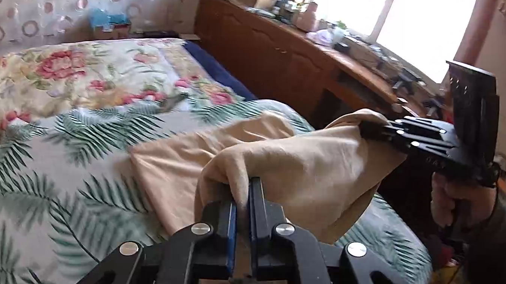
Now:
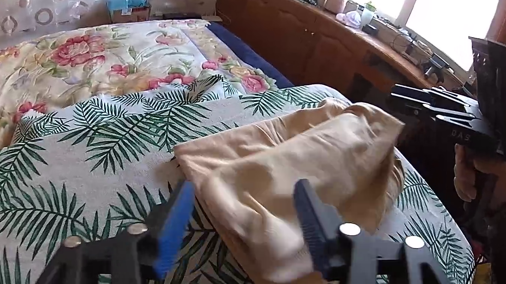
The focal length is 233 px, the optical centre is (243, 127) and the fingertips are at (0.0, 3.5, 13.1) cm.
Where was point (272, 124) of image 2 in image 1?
[212, 132]
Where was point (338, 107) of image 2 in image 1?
[276, 118]
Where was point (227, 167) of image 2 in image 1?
[170, 166]
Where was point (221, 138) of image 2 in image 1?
[166, 142]
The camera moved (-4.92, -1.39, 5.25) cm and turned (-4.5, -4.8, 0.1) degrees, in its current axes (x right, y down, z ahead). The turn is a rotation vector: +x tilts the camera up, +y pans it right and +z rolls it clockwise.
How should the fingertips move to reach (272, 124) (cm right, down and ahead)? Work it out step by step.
Same point in image 1: (212, 132)
Lens distortion: small
With the camera's turn undone = (212, 132) rotated by (4.5, 4.8, -0.1) degrees = (232, 114)
Disparity in x = 232 - 272 = -40 px
Pixels from centre = 232 - 243 = -11 px
Depth = (focal length * move right - pixels from centre * move ahead) / disparity = (233 * (-4.92) - (-11) * 5.25) / (-40) = (-1146.36 - (-57.75)) / (-40) = -1088.61 / (-40) = 27.2 cm
Right of the camera = (x - centre x) * depth / focal length = (272 - 243) * 27.2 / 233 = 3.4 cm
Down from the camera = (y - centre y) * depth / focal length = (124 - 127) * 27.2 / 233 = -0.4 cm
From the fingertips = (right, down, depth) - fingertips = (3.4, -0.4, 27.2) - (0.0, 3.5, 13.1) = (3.4, -3.9, 14.1) cm
Between the fingers? no
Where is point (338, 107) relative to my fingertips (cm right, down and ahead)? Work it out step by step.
Same point in image 1: (276, 118)
Lens distortion: too large to triangulate
Depth by eye ≈ 29.4 cm
Right of the camera ≈ 12.8 cm
Down from the camera ≈ -2.7 cm
From the fingertips = (right, down, depth) - fingertips = (12.8, -2.7, 29.4) - (0.0, 3.5, 13.1) = (12.8, -6.2, 16.3) cm
Between the fingers? no
